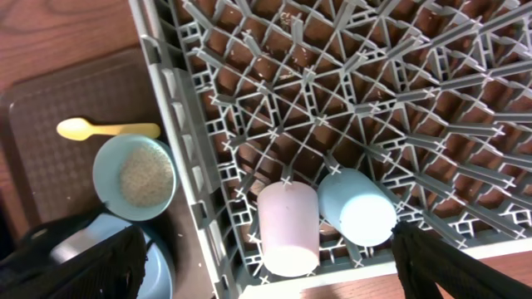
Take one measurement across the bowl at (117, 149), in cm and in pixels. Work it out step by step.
Physical span ≈ 11.5 cm
Edge pixels: (95, 161), (174, 192)
Span in pixels = √((174 − 95)² + (192 − 161)²) = 85 px
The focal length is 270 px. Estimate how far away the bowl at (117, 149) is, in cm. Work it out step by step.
Distance = focal length × physical span ÷ span in pixels = 270 × 11.5 ÷ 85 = 36.5 cm
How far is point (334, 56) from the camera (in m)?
0.345
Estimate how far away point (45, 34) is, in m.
0.406
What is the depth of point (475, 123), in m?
0.334
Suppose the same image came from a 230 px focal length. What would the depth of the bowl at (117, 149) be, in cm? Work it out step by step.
Distance = focal length × physical span ÷ span in pixels = 230 × 11.5 ÷ 85 = 31.1 cm
